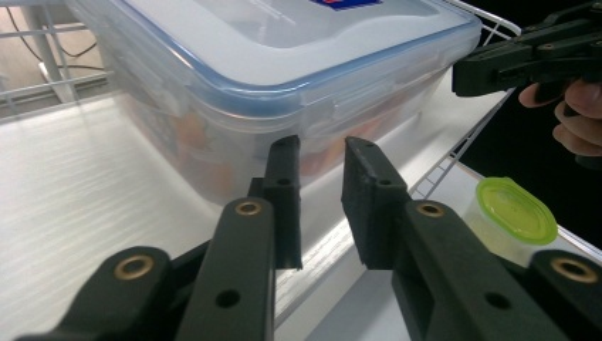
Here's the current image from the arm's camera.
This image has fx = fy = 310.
What is the depth value of the little green-lidded cup located at 516,210?
40.0 centimetres
What is the depth value of the spot at 287,94?
10.1 centimetres
What is the distance between the camera and the spot at 405,287?
7.7 centimetres
Guess how far the spot at 337,260 is from the lens.
12.0 centimetres
What's the depth to the spot at 379,117?
18.8 centimetres
